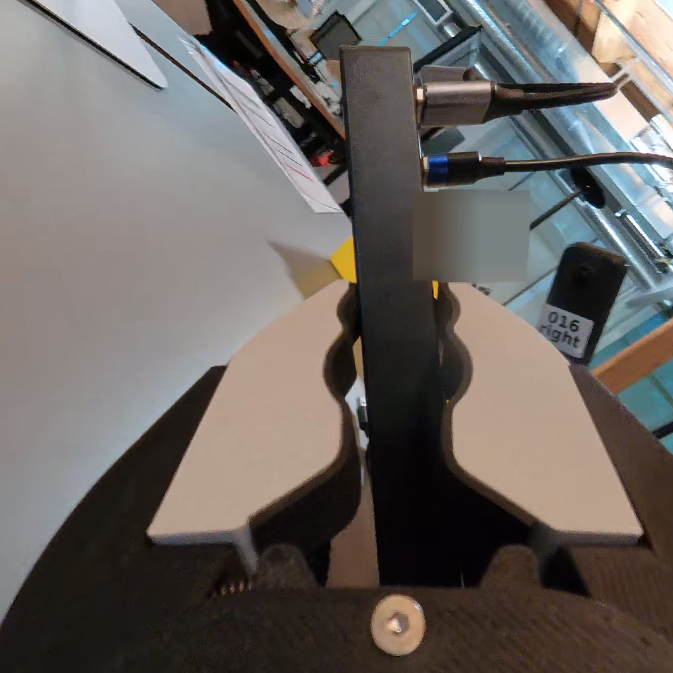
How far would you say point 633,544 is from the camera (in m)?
0.057

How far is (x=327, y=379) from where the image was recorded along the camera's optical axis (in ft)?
0.300

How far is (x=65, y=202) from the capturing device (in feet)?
0.730

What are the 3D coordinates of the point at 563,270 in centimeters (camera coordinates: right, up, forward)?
(16.6, 4.8, 30.4)

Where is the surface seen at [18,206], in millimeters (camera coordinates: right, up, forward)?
(-122, 52, 197)

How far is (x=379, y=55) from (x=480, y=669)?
0.458 feet

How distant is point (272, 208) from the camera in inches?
19.20

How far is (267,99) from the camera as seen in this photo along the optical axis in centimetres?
373.1

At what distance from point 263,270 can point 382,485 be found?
0.266m

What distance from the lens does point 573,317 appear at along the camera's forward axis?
304 millimetres

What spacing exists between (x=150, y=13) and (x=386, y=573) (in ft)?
2.246

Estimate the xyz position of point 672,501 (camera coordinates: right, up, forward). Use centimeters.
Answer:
(5.0, -2.5, 6.1)

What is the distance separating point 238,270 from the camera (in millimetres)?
324

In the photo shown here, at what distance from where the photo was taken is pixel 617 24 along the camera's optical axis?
329.4 cm

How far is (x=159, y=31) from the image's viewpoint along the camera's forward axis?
561mm
